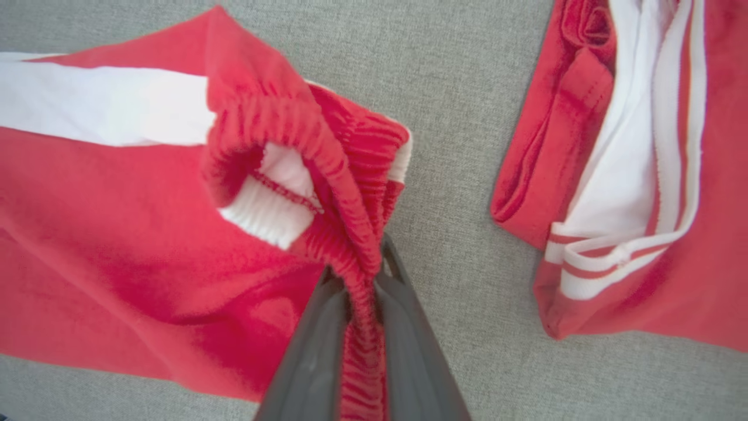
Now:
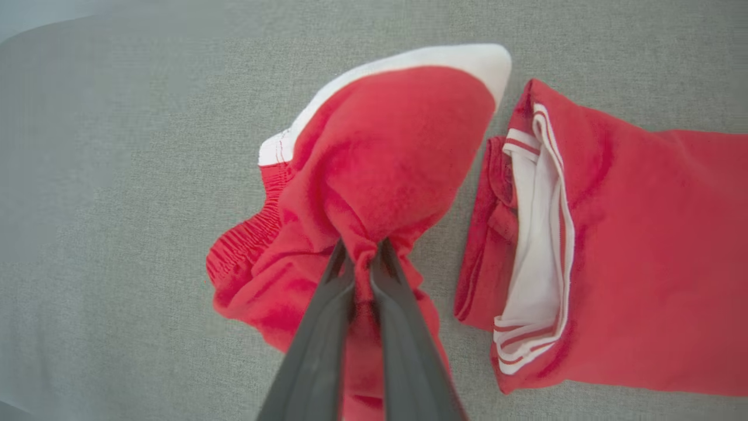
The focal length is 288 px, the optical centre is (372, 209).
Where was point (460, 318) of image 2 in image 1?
[500, 219]
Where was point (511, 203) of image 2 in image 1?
[605, 45]
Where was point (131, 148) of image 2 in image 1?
out of view
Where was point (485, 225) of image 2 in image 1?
[553, 90]
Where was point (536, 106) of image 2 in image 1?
out of view
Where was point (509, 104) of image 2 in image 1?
out of view
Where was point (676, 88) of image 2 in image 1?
out of view
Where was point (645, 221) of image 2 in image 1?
out of view
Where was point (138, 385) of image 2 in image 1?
out of view
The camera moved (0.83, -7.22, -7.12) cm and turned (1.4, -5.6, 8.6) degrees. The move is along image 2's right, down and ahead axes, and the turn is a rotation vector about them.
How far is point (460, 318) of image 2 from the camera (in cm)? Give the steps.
Match in image 1: (500, 219)
Lens distortion: small
With the camera's turn undone = (500, 219) rotated by (-1.4, 5.6, -8.6) degrees = (536, 204)
Disparity in y = 204 − 318 = -114 px
Pixels from centre = 204 − 209 = -5 px
Depth = (focal length × move down − pixels from centre × move ahead) / disparity = (288 × (-7.22) − (-5) × (-7.12)) / (-114) = (-2079.36 − 35.6) / (-114) = -2114.96 / (-114) = 18.6 cm
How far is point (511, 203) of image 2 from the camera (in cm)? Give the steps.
Match in image 1: (605, 45)
Lens distortion: too large to triangulate
Depth by eye ≈ 17.4 cm
